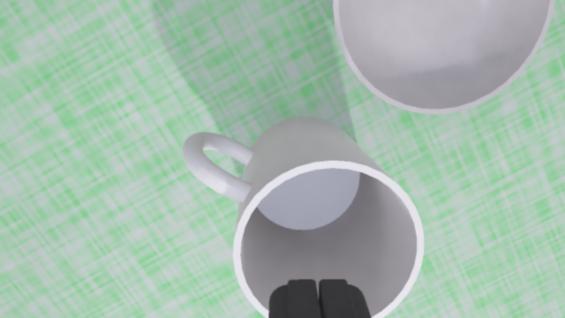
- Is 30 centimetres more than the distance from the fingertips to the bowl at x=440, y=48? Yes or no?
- yes
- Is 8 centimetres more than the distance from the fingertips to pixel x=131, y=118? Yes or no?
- no
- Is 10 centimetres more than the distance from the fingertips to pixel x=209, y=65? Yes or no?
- no
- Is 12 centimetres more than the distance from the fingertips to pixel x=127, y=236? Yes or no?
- no
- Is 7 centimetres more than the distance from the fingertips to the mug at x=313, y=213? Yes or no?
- no
